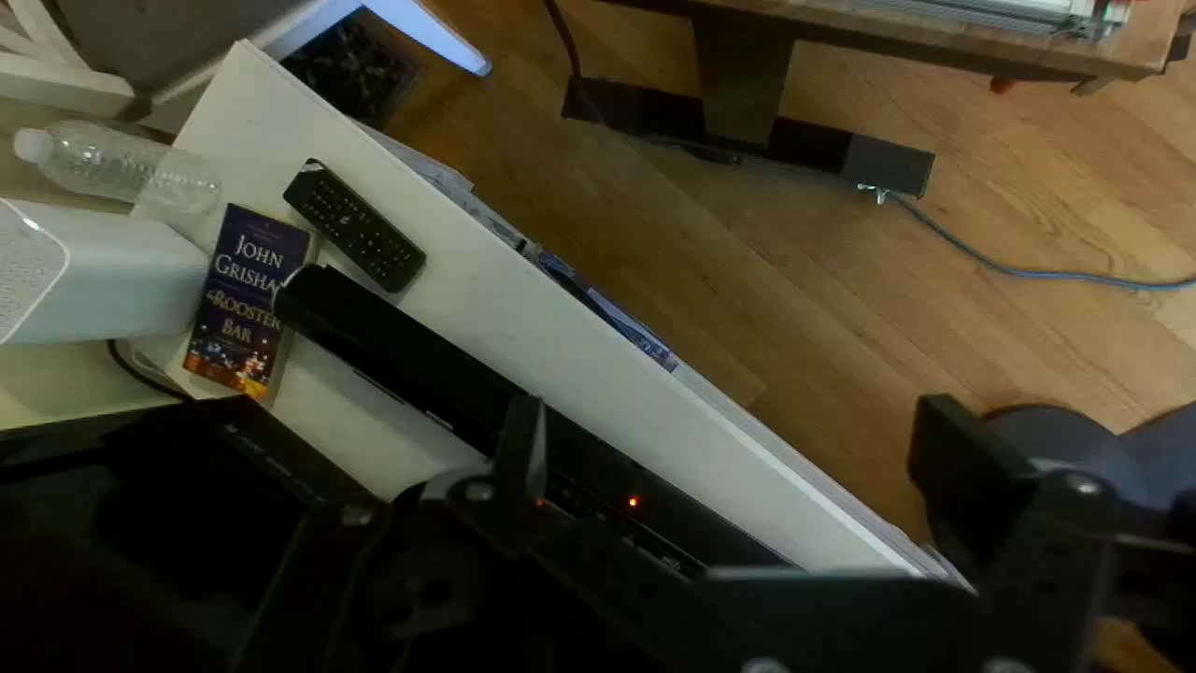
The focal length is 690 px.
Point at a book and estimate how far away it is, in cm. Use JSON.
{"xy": [234, 349], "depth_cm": 75.5}
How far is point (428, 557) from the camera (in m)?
0.112
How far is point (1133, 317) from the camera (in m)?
1.149
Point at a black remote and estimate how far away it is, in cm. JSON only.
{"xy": [318, 194], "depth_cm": 72.6}
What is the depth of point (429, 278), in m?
0.732
